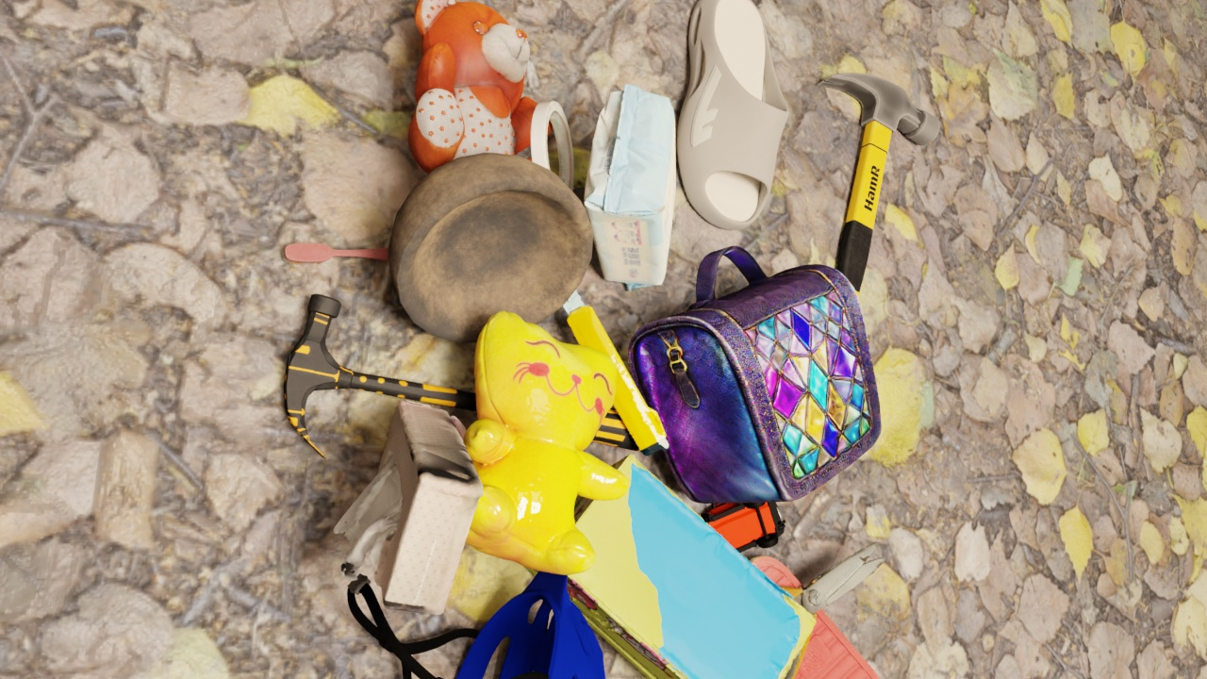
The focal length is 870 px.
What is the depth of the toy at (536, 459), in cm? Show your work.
Edge pixels: (560, 341), (532, 570)
Real size ≈ 17.9 cm
Apparent size = √((560 − 532)² + (570 − 341)²) = 231 px
Distance from the camera = focal length × real size / apparent size = 870 × 17.9 / 231 = 67.4 cm
